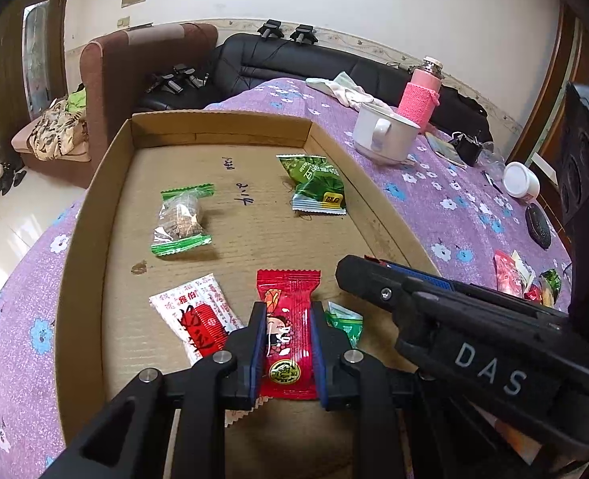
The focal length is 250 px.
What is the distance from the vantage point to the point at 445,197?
0.929ft

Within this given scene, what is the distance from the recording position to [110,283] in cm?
11.7

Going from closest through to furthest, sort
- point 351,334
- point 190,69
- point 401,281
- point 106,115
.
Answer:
point 401,281, point 351,334, point 106,115, point 190,69

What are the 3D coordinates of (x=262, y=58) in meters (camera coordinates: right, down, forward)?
(-0.176, -1.055, 1.142)

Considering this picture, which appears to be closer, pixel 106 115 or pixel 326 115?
pixel 326 115

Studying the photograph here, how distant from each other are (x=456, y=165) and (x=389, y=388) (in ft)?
1.654

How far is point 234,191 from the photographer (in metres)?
0.194

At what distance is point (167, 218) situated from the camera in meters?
0.139

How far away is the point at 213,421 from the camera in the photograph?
0.157 ft

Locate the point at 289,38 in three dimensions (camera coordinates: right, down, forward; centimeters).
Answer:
(-2.3, -127.3, 117.3)

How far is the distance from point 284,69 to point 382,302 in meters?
1.473

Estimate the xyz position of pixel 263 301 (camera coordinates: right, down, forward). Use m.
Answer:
(-0.016, 0.032, 0.122)

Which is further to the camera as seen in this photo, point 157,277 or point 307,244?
point 307,244

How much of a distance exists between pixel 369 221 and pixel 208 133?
0.602ft

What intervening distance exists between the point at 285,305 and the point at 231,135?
20.0cm

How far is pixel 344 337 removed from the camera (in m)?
0.090

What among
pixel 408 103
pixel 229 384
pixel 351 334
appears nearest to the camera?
pixel 229 384

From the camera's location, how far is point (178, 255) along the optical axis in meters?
0.141

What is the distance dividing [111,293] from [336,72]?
57.89 inches

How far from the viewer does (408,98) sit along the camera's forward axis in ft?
1.432

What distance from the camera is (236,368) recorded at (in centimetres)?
7.4

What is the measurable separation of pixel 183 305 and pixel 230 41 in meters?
1.664
